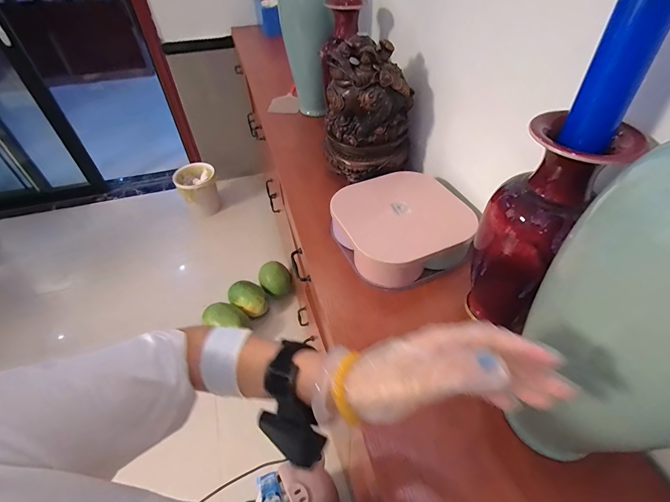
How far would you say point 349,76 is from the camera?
0.705 m

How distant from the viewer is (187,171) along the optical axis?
2.298 meters

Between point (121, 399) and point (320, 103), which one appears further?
point (320, 103)

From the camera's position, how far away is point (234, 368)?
1.101ft

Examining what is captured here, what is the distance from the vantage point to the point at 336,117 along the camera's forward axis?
0.794 meters

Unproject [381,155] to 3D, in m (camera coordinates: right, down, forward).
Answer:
(0.114, -0.233, 0.824)

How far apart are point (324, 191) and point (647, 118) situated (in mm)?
764

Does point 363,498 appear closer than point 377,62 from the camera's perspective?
No

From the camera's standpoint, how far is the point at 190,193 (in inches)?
90.79

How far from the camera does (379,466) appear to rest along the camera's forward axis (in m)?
0.447

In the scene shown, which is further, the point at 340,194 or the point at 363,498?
the point at 363,498

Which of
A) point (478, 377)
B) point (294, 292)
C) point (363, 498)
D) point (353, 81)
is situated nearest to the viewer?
point (478, 377)

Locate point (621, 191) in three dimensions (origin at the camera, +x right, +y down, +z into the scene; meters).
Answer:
(0.228, -0.048, 0.271)

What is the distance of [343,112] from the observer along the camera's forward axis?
2.530 feet

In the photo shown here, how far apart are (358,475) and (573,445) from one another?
86.3cm

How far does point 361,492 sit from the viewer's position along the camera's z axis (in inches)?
41.13

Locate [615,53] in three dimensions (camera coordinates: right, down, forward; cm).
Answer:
(26.8, -18.9, 32.5)

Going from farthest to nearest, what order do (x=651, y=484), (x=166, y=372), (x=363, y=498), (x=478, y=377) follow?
(x=363, y=498), (x=651, y=484), (x=166, y=372), (x=478, y=377)

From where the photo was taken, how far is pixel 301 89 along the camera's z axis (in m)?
1.216

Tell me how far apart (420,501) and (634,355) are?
312 millimetres

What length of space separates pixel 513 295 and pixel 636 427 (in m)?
0.205

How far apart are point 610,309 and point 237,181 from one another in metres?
2.512

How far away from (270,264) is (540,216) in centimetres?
155.8
